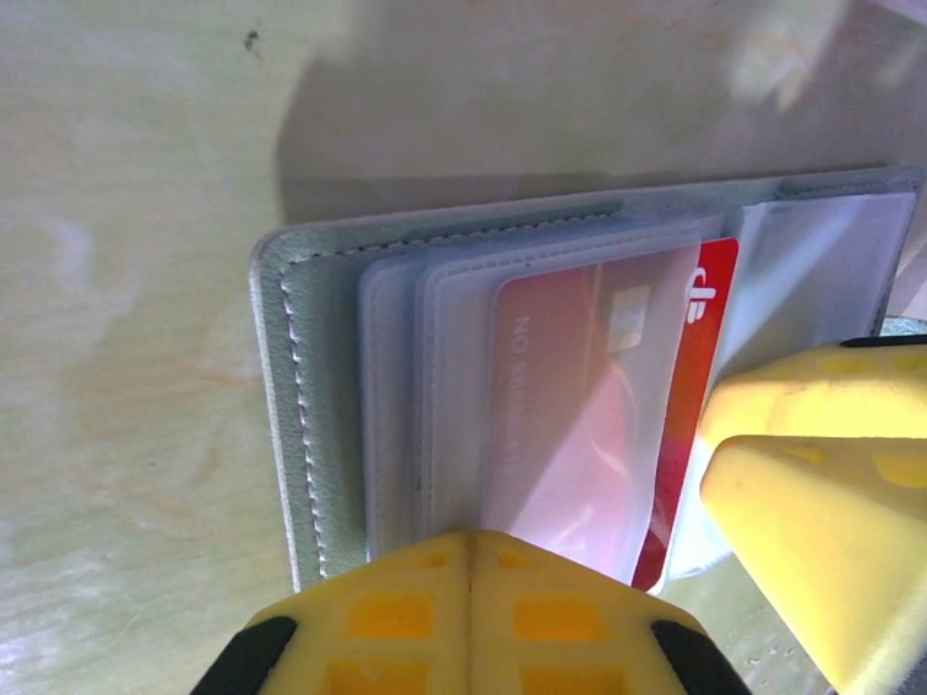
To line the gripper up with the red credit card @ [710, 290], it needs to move 0.043 m right.
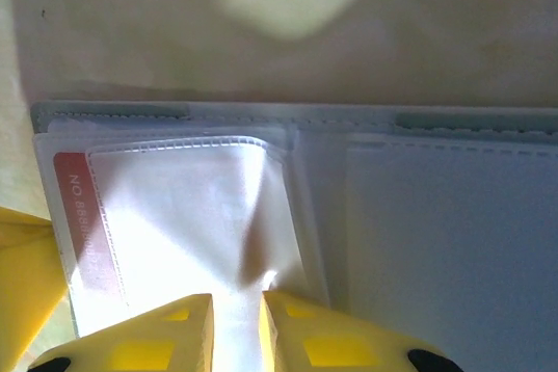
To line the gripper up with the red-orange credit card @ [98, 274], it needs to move 0.039 m left.
